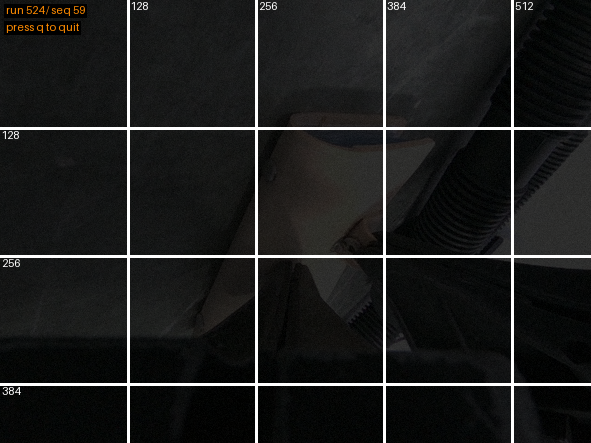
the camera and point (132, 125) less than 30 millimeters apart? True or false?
false

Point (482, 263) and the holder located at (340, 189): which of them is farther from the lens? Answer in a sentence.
Measured from the camera, the farther of point (482, 263) and the holder located at (340, 189) is point (482, 263).

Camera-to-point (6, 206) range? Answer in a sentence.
Measured from the camera, point (6, 206) is 76 millimeters away.

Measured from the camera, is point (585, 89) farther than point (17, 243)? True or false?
true

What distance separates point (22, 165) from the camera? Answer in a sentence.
Point (22, 165) is at a depth of 73 millimeters.

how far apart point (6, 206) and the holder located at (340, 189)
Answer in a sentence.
As the crow flies, point (6, 206) to the holder located at (340, 189) is 85 millimeters.

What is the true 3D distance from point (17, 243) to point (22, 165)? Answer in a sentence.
Measured in 3D, the distance from point (17, 243) to point (22, 165) is 19 millimeters.

